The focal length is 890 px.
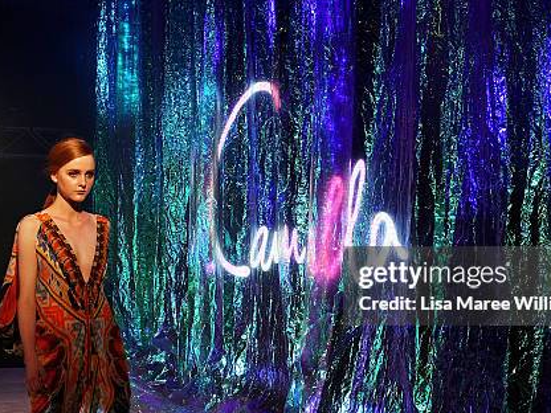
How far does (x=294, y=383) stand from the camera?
3920mm

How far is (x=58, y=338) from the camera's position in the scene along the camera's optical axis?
2.37 metres

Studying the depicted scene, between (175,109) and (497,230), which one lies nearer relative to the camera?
(497,230)

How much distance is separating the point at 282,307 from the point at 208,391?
1.03 metres

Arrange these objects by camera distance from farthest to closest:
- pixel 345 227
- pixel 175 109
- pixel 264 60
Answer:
pixel 175 109 > pixel 264 60 > pixel 345 227

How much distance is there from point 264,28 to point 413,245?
1.68 metres

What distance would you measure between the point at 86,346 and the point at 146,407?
333 cm

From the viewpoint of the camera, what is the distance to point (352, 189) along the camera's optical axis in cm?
372

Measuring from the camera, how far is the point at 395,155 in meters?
3.51

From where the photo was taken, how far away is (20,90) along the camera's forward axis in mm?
8964

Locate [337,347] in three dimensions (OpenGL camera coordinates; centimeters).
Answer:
(26, -60, -380)

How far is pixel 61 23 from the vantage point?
29.9 ft

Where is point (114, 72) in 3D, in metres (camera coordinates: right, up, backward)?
(-1.22, 1.02, -6.77)

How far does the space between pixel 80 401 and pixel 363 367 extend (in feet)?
4.90

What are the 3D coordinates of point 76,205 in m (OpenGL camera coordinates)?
(-0.55, 0.00, -2.44)

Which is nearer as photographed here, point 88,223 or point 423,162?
point 88,223

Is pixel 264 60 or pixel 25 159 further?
pixel 25 159

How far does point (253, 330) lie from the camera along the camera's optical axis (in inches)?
183

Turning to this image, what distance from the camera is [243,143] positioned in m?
4.85

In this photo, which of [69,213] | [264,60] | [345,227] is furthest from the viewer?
[264,60]

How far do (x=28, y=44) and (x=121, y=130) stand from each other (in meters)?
2.82

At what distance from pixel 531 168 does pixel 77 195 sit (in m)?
1.49

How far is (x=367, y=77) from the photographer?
3.79 meters
